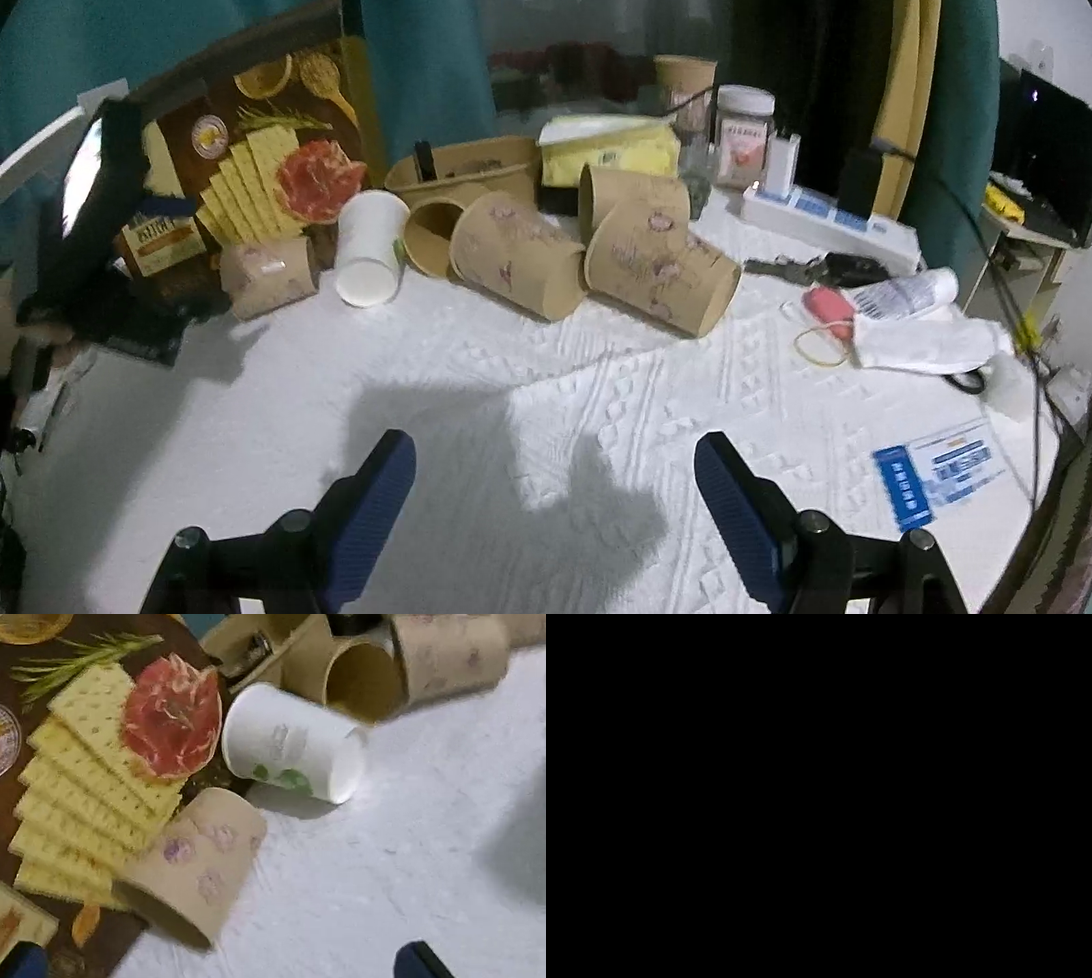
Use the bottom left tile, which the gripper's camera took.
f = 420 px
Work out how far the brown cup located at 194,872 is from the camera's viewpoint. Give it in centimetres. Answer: approx. 23.6 cm
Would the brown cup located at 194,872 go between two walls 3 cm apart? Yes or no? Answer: no
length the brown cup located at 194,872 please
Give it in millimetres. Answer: approx. 107 mm
